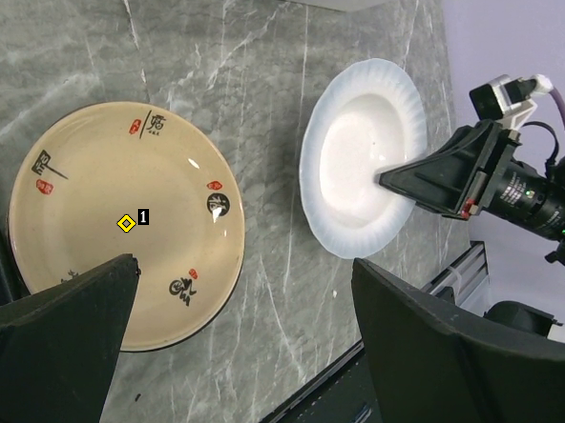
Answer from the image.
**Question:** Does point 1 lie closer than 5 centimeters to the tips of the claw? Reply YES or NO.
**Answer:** NO.

